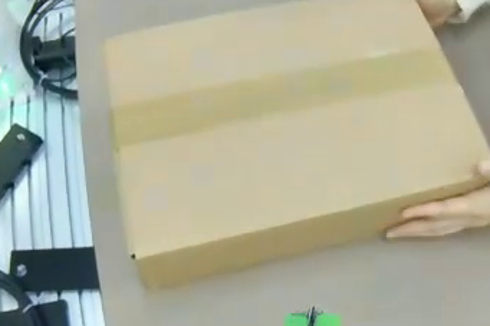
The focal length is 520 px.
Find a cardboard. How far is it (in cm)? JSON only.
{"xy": [280, 129], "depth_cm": 47.8}
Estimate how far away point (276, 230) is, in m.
0.451
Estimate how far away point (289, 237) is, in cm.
47.5
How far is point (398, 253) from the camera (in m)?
0.545
